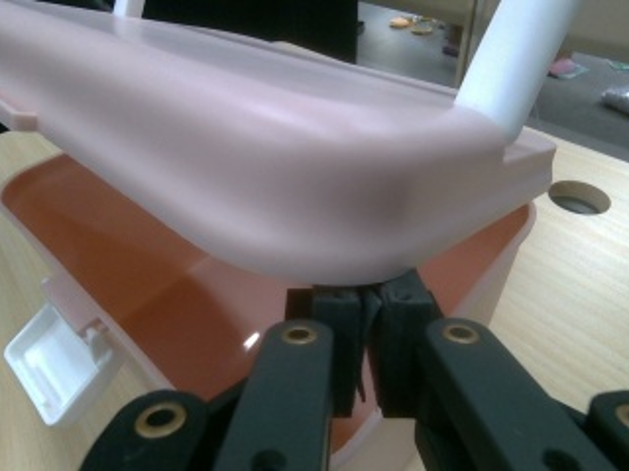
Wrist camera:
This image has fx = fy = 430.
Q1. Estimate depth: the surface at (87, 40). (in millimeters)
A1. ~115 mm

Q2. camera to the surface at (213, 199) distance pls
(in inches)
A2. ~3.3 in

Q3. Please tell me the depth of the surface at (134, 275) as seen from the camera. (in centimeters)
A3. ~29.5 cm

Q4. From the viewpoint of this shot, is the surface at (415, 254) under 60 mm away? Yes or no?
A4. No

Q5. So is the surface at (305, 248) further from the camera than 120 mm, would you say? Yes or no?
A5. No

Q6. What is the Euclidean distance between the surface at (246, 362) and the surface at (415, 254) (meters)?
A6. ~0.207 m

